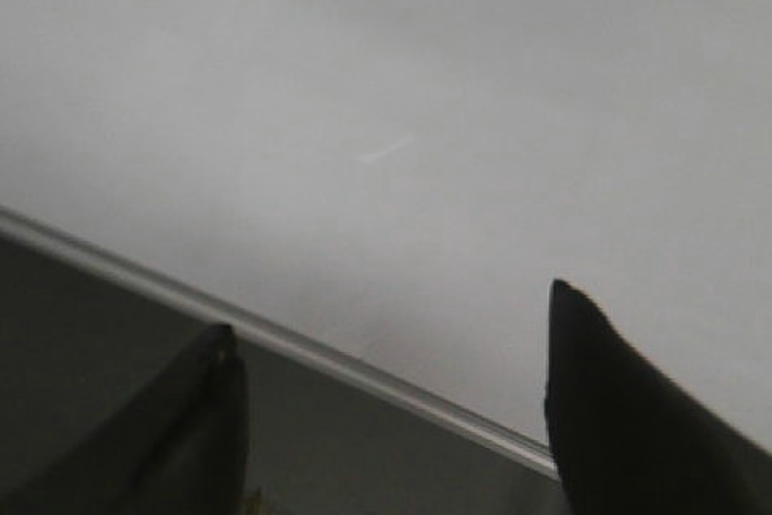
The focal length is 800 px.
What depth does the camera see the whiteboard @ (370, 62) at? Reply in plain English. It's 32.9 centimeters away.
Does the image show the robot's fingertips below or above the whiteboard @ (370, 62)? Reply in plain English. In the image, the robot's fingertips are below the whiteboard @ (370, 62).
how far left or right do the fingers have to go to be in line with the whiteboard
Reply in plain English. Should be 1.1 centimeters left.
